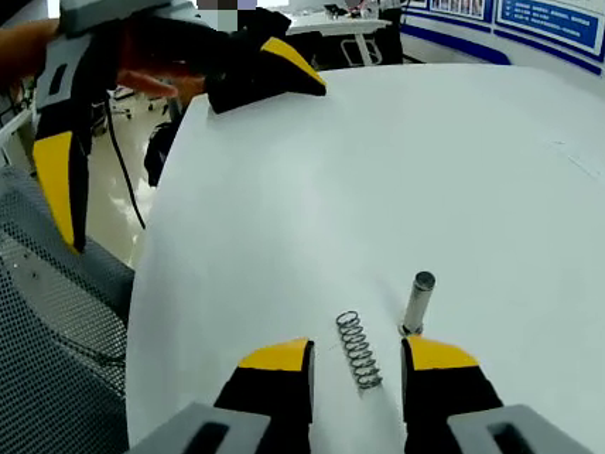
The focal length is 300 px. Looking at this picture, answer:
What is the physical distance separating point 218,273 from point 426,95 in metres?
0.485

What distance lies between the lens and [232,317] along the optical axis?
21.2 centimetres

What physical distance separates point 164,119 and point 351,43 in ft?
6.884

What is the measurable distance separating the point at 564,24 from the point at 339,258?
2.501 meters

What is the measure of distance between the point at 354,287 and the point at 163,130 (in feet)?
3.037

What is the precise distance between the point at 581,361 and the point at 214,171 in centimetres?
42.6

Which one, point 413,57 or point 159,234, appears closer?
point 159,234

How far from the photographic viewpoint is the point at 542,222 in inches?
8.97

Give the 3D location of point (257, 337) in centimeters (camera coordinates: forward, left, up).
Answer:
(19.9, 3.3, -7.7)

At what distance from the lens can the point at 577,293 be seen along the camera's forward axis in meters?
0.165

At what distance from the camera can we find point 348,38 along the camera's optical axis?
197.5 cm

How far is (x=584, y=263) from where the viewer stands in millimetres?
181

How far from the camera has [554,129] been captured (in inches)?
14.42

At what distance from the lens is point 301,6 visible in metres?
3.587

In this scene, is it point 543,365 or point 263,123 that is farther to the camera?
point 263,123

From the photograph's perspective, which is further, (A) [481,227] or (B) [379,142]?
(B) [379,142]

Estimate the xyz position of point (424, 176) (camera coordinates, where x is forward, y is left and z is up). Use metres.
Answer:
(0.307, -0.134, 0.056)

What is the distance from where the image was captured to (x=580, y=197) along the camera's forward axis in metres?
0.242

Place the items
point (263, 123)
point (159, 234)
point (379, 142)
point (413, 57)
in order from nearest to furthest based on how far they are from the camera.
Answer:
1. point (159, 234)
2. point (379, 142)
3. point (263, 123)
4. point (413, 57)

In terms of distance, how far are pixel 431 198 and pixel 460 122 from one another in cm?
21.5

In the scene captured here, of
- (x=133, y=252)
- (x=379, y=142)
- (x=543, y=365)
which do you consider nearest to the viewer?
(x=543, y=365)

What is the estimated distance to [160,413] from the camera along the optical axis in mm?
158

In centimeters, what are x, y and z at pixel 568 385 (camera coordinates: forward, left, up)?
(11.9, -16.9, -11.6)
